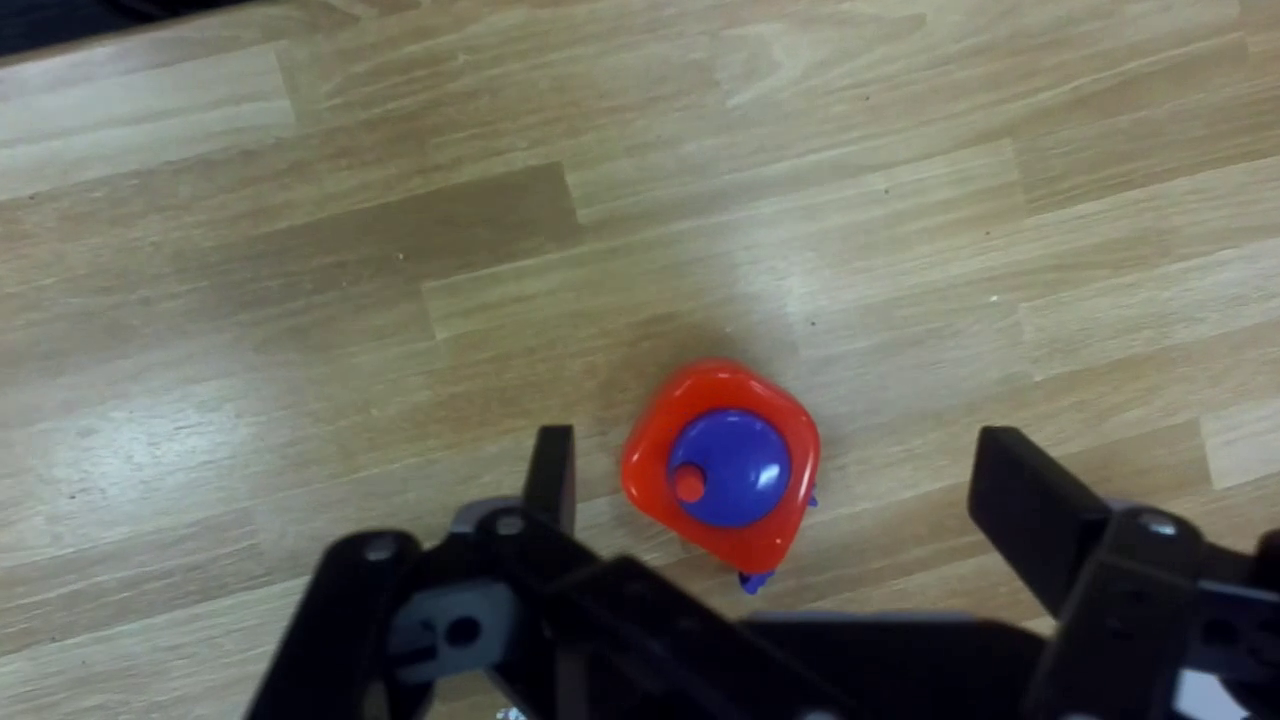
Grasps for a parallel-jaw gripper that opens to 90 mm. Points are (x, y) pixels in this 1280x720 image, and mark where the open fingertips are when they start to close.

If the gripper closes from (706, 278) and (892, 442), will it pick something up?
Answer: No

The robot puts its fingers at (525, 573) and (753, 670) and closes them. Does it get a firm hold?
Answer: No

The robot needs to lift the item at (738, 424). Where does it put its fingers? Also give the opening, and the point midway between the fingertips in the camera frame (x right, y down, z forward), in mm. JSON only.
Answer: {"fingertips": [[634, 545], [818, 380]], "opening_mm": 78, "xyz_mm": [27, 31, 231]}

